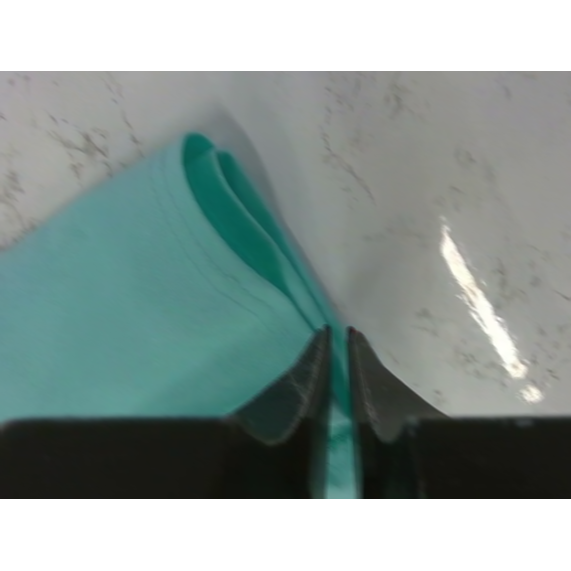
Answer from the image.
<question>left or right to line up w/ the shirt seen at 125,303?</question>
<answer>left</answer>
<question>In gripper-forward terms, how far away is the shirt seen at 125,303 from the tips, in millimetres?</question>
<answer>22</answer>
